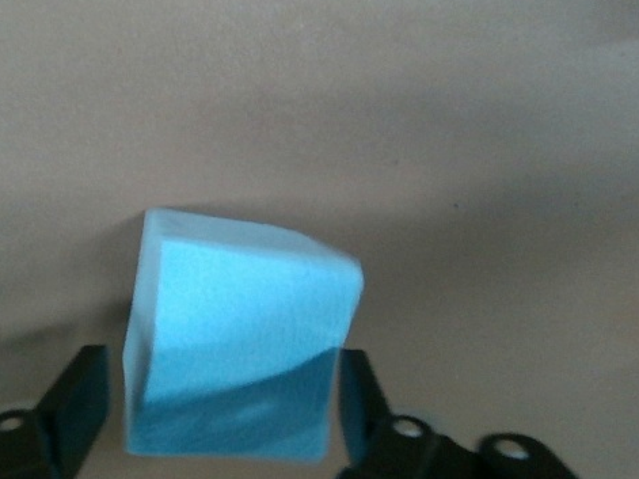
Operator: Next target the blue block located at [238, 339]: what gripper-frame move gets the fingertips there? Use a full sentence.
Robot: From the current fingertip position, the blue block located at [238, 339] is reached by moving 0.5 cm to the right, 2.1 cm up and 1.3 cm back.
